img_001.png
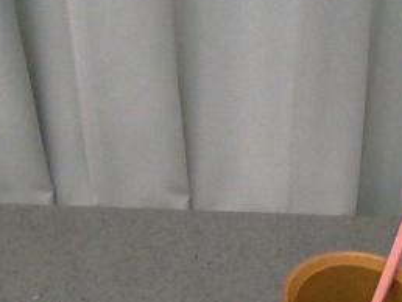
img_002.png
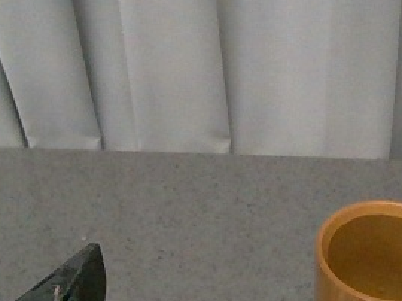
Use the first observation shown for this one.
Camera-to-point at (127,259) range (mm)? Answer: 566 mm.
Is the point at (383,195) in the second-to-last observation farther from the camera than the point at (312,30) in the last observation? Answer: Yes.
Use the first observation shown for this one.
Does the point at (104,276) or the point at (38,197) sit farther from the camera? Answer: The point at (38,197).
